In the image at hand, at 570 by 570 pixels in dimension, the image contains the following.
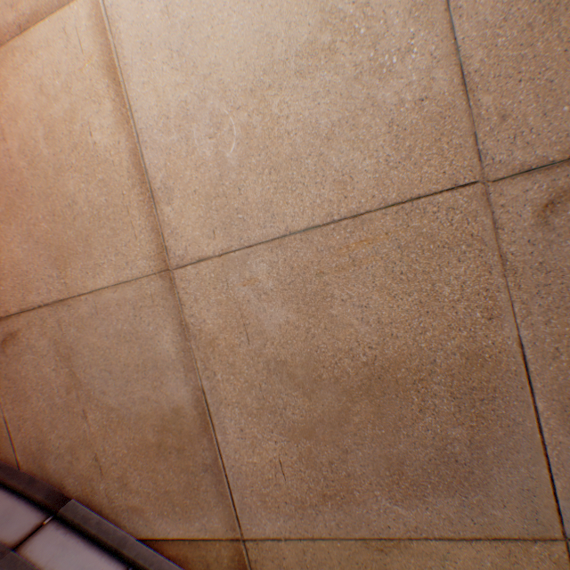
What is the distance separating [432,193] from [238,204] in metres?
0.87

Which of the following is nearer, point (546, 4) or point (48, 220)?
point (546, 4)

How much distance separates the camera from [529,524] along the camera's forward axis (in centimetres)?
121

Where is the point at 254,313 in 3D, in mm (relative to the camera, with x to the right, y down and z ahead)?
(-153, 140, 1422)

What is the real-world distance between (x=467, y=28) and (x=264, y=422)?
1.91 metres

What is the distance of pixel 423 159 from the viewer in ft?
3.87

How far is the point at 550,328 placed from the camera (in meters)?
1.13

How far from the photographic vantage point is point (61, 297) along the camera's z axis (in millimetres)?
1705

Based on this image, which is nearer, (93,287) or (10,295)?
(93,287)

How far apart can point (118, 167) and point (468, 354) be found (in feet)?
6.36

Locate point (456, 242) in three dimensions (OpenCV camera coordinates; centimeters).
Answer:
(71, -18, 118)

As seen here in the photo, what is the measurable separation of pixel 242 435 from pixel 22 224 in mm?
1799

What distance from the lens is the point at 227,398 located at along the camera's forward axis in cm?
150

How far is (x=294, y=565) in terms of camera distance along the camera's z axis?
4.92 ft

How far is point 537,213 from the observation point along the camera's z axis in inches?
43.5

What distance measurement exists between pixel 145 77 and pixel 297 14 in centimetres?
79

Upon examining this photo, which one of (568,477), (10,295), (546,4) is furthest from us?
(10,295)

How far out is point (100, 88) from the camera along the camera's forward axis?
151 centimetres

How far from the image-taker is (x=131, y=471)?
5.58 ft

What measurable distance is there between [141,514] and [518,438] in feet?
6.74

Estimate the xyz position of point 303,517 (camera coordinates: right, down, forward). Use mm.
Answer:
(94, 1191, 1463)

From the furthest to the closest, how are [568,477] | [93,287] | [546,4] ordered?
[93,287]
[568,477]
[546,4]

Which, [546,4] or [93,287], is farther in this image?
[93,287]
